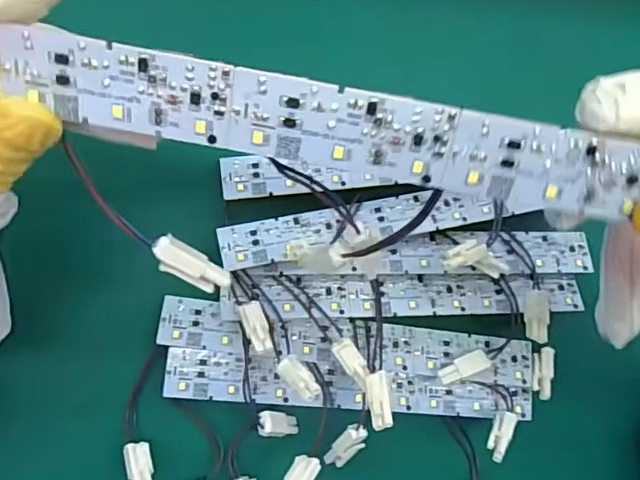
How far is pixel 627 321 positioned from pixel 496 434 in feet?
0.352

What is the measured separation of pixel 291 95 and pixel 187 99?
0.097 feet

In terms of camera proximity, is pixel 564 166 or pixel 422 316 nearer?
pixel 564 166

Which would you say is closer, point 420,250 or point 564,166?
point 564,166

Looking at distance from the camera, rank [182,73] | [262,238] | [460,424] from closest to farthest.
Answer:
[182,73] < [262,238] < [460,424]

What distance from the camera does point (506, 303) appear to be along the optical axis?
0.963 feet

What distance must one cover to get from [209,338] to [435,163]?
0.161m

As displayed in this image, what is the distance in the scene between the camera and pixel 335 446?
27.7 cm

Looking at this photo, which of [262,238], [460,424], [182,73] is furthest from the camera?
[460,424]

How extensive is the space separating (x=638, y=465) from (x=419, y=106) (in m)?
0.276

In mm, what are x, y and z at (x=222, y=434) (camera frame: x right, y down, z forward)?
(-49, 99, 285)

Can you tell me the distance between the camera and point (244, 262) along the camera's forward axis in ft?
0.869

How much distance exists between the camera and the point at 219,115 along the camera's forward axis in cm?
16.0

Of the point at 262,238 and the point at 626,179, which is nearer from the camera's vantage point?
the point at 626,179

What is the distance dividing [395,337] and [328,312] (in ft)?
0.128

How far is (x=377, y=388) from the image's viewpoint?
245 mm

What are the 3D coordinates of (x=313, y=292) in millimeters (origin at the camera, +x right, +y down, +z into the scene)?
(-3, 27, 284)

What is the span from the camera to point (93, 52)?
154mm

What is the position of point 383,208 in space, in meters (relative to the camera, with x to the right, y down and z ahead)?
(0.033, -0.016, 0.287)

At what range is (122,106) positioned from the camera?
0.161 m

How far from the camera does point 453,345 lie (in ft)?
0.958

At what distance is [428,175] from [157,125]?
8.0 centimetres

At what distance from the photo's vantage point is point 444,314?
0.288 m
